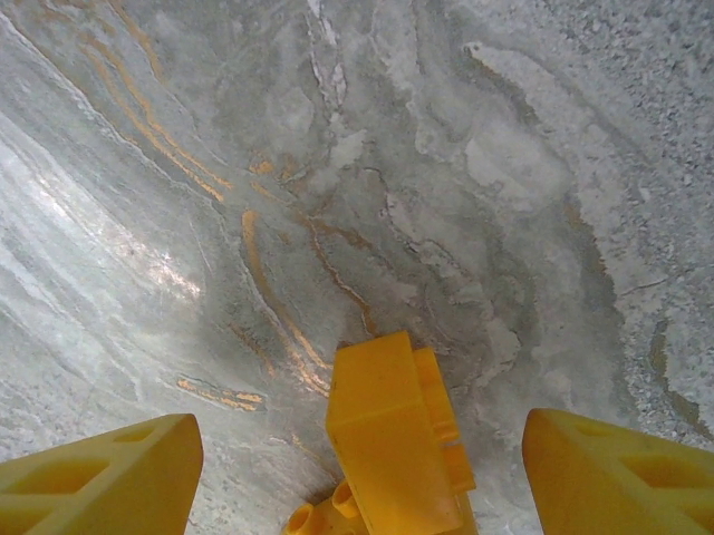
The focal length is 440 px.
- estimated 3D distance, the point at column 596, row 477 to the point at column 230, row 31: 11 centimeters
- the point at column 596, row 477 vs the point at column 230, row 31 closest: the point at column 596, row 477
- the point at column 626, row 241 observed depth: 10 centimeters
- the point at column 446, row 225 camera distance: 10 centimeters
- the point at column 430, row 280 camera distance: 11 centimeters
